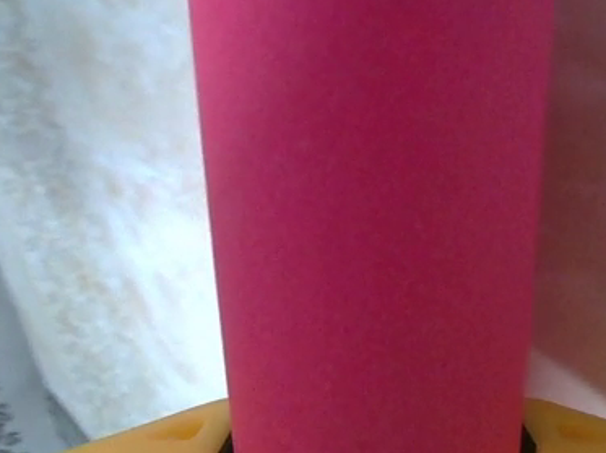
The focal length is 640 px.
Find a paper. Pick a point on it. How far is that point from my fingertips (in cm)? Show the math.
Where the fingertips would meet: pixel (379, 428), depth ≈ 9.3 cm
Paper: pixel (376, 197), depth ≈ 6.0 cm
Forward = object depth − fingertip depth = 6.0 − 9.3 = -3.3 cm
Right of the fingertips ≈ -0.1 cm
Down from the fingertips ≈ -3.4 cm
Total distance = √(forward² + right² + down²) = √((-3.3)² + (-0.1)² + (-3.4)²) = 4.7 cm
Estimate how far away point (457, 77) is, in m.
0.057
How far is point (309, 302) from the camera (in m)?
0.064
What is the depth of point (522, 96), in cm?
6.1
